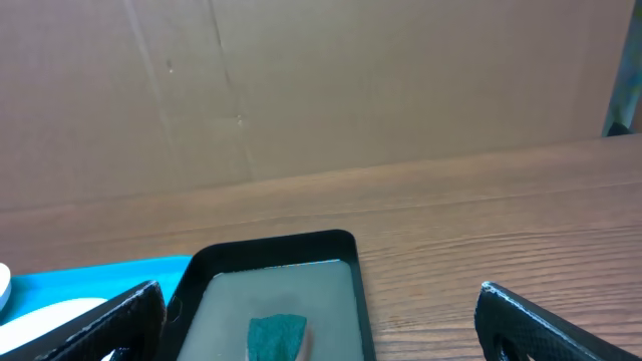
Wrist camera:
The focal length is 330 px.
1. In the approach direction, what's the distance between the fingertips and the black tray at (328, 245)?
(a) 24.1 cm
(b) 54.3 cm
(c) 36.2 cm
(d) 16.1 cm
a
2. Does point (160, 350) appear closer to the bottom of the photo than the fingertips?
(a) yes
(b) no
a
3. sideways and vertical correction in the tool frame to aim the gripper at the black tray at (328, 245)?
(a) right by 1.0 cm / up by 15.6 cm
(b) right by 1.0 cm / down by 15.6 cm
b
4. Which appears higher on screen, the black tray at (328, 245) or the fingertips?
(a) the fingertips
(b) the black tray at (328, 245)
b
